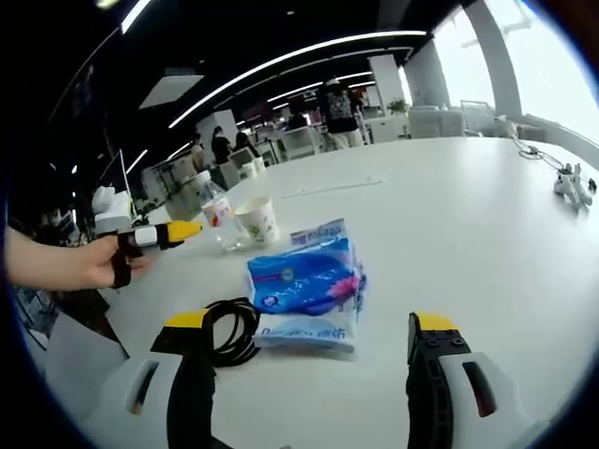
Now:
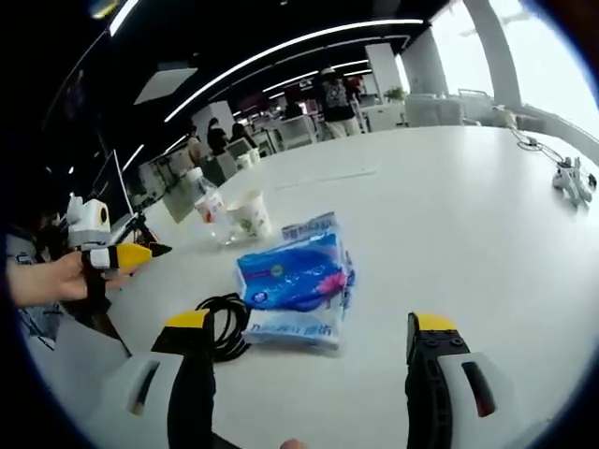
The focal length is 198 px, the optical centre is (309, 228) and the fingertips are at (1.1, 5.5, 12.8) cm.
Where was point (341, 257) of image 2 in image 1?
[353, 261]
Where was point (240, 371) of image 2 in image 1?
[248, 376]
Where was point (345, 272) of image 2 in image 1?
[358, 276]
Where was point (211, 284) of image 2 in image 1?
[217, 288]
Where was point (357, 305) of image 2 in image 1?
[369, 309]
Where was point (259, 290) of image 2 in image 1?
[269, 294]
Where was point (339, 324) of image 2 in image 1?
[353, 326]
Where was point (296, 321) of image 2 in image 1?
[308, 325]
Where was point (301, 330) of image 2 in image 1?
[314, 334]
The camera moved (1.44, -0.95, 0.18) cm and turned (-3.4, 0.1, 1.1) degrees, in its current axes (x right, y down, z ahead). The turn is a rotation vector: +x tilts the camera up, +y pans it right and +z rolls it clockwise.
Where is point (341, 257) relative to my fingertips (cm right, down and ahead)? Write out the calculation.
In image 1: (353, 261)
Lens distortion: small
Corrected for the turn = (353, 261) rotated by (3.4, -0.1, -1.1) degrees = (353, 248)
Shift in x = 353 - 341 = 12 px
Pixels from centre = 353 - 309 = 44 px
Depth = (focal length · move right - pixels from centre · move ahead) / shift = (198 · 1.44 - 44 · 0.18) / 12 = (285.12 - 7.92) / 12 = 277.2 / 12 = 23.1 cm
Right of the camera = (x - centre x) · depth / focal length = (341 - 309) · 23.1 / 198 = 3.7 cm
Down from the camera = (y - centre y) · depth / focal length = (257 - 228) · 23.1 / 198 = 3.4 cm
From the fingertips = (right, down, depth) - fingertips = (3.7, 3.4, 23.1) - (1.1, 5.5, 12.8) = (2.6, -2.1, 10.3) cm
Would the fingertips close on that exact spot? no
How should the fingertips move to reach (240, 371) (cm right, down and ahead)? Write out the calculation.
In image 1: (248, 376)
Lens distortion: too large to triangulate
Estimated depth ≈ 16.8 cm
Right of the camera ≈ -7.7 cm
Down from the camera ≈ 16.0 cm
From the fingertips = (right, down, depth) - fingertips = (-7.7, 16.0, 16.8) - (1.1, 5.5, 12.8) = (-8.8, 10.5, 4.0) cm
Would the fingertips close on that exact spot? no
